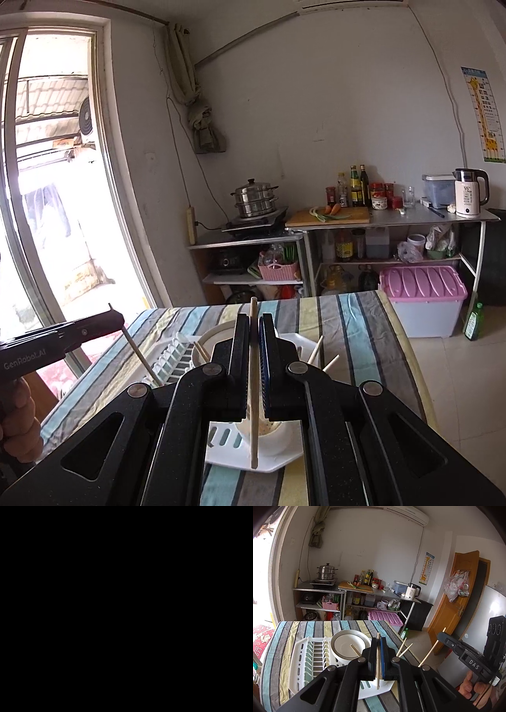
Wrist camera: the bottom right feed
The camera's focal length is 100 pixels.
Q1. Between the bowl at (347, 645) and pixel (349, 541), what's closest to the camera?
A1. the bowl at (347, 645)

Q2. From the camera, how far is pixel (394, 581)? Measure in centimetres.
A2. 150.8 cm

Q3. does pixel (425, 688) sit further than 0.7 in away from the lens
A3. yes

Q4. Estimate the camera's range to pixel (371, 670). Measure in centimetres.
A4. 7.1 cm

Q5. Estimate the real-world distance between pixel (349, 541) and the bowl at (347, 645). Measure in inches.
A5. 60.2 in

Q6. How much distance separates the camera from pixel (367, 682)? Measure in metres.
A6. 0.279 m

